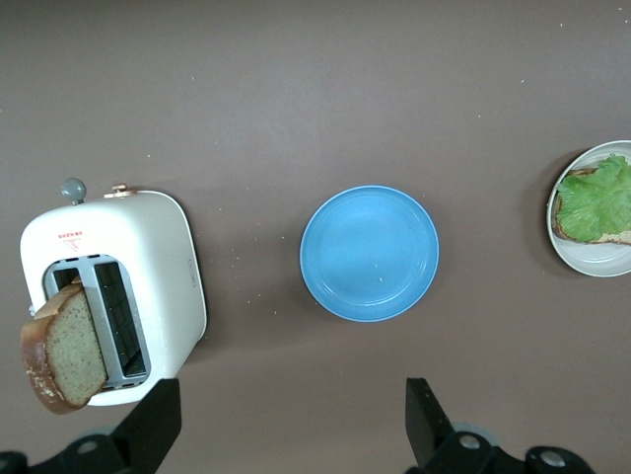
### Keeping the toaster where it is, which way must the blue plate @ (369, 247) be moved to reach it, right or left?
Left.

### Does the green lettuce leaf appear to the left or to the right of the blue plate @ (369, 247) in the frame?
Right.

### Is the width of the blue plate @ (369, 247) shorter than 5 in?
No.

